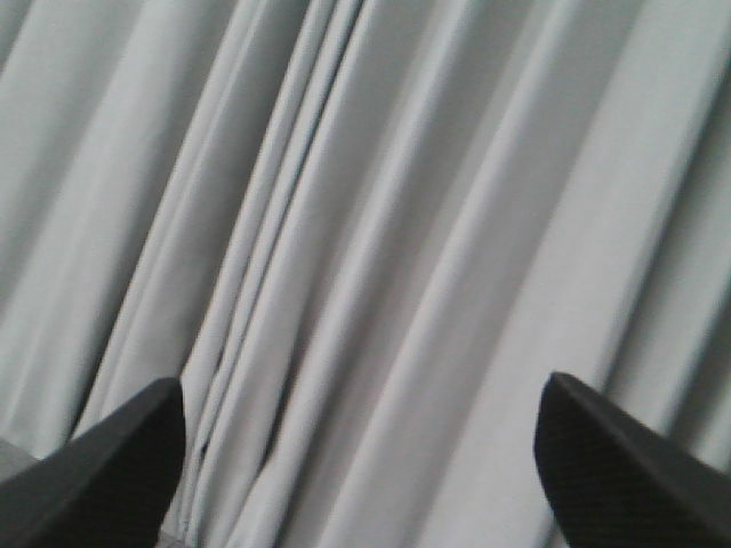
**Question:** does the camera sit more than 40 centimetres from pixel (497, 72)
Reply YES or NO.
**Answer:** YES

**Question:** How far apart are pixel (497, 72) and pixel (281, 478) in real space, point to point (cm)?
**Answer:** 55.9 centimetres

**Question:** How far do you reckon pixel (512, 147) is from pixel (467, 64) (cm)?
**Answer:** 11.9 centimetres

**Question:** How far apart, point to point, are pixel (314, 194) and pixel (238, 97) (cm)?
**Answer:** 16.6 centimetres

